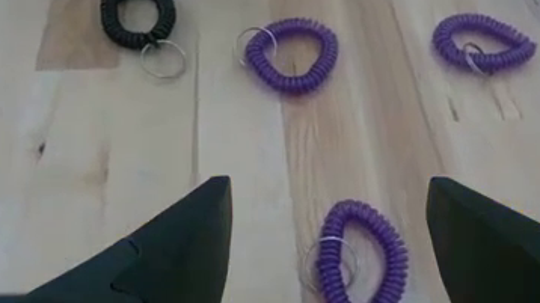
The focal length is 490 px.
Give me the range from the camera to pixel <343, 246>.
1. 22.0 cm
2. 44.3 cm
1
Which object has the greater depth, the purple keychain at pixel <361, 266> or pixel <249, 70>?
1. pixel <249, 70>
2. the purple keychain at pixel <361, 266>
1
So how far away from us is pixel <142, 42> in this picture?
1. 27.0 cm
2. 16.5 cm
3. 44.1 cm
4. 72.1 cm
1
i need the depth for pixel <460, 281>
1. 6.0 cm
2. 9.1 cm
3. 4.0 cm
2
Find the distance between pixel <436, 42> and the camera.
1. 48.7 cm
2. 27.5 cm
2
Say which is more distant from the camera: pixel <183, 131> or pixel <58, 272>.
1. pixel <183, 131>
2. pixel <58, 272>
1
